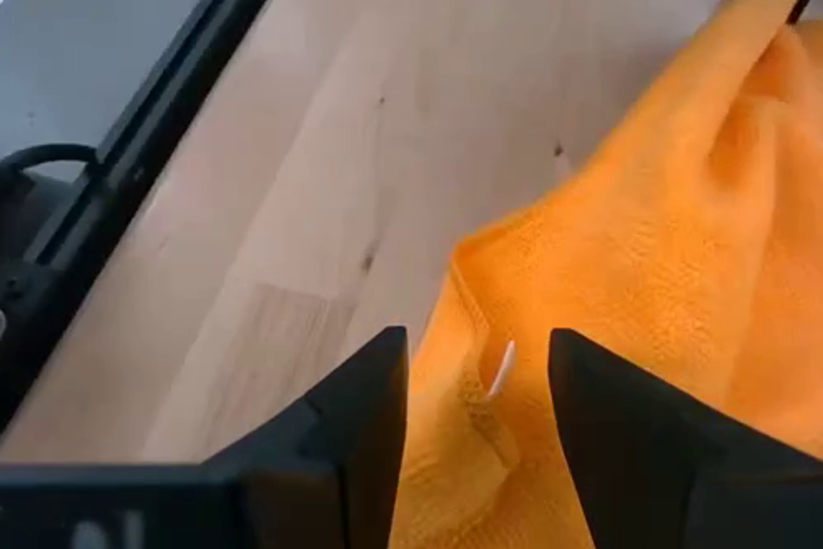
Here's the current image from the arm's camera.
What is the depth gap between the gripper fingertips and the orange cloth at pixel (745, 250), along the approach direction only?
About 3.9 centimeters, forward only.
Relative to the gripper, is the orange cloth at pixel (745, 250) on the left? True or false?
false
